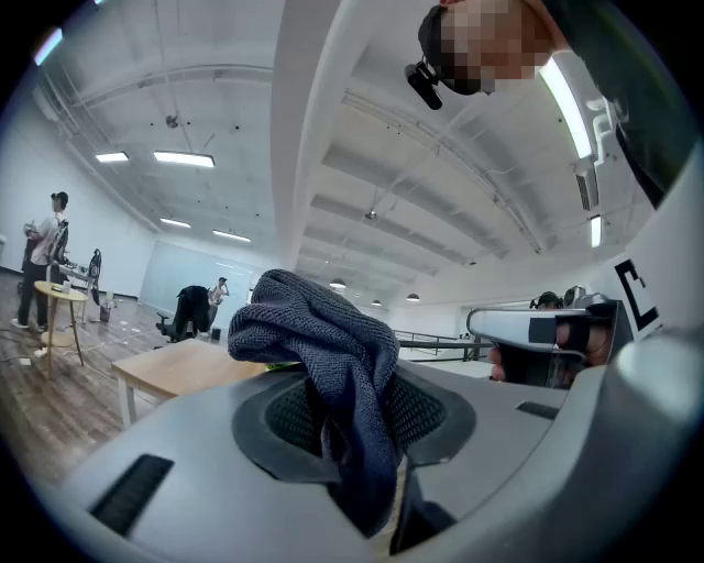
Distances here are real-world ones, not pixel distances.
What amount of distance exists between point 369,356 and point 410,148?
9.451 ft

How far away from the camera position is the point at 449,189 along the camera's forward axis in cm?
253.5

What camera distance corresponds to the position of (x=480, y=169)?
1.76 meters

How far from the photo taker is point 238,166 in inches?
99.97

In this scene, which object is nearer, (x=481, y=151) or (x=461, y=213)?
(x=481, y=151)

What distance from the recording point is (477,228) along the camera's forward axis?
3.33 meters

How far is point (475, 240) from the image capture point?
3.52 m

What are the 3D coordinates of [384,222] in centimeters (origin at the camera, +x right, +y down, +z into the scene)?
(85.9, -146.9, 403.8)

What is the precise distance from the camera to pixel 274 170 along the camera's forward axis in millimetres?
1076

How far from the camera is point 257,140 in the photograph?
78.79 inches

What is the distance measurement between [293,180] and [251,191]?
3.12 m

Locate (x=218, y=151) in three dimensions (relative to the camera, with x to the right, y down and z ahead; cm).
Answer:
(-244.8, -240.1, 211.1)

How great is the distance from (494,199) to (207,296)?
4.73 meters

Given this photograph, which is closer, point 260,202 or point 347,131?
point 347,131

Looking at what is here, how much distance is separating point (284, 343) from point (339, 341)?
0.04 meters

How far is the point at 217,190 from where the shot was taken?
315.4cm

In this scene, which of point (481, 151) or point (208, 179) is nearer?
point (481, 151)
